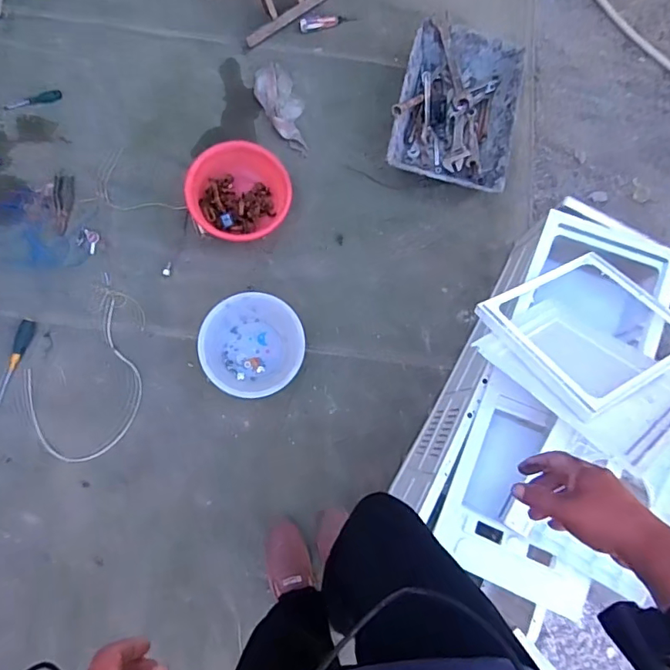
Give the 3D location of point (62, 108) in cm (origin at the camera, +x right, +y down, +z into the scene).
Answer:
(-70.1, -58.3, 125.3)

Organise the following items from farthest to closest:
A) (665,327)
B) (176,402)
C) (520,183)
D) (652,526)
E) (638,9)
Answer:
(638,9), (520,183), (176,402), (665,327), (652,526)

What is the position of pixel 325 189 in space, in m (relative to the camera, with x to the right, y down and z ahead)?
(-0.027, -0.389, 1.339)

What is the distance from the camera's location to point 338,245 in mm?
1308

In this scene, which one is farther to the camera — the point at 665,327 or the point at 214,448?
the point at 214,448

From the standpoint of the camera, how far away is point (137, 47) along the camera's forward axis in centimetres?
128.9

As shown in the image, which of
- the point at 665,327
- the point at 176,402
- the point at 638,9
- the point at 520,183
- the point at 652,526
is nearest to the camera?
the point at 652,526

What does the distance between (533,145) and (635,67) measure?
0.42 m

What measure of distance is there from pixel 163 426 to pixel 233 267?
0.43m

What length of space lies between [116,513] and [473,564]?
0.80 metres

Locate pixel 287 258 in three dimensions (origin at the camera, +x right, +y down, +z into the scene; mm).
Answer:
(-122, -195, 1276)

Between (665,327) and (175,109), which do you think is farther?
(175,109)

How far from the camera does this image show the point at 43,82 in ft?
4.11

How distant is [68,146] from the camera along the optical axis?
125.4 centimetres

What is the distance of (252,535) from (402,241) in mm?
833

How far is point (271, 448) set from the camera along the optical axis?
123.2cm

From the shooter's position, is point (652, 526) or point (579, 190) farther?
point (579, 190)

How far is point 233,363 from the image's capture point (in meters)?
1.25

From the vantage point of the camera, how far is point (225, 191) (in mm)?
1262

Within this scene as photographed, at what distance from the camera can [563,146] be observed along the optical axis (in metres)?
1.48

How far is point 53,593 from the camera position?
1102 millimetres

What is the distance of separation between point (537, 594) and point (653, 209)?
108.2 centimetres

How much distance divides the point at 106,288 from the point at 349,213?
65.4cm
